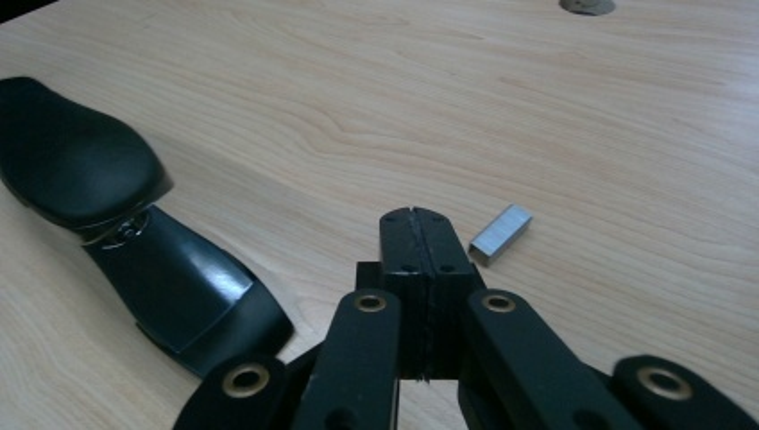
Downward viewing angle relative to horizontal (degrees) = 50
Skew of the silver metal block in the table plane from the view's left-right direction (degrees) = 43
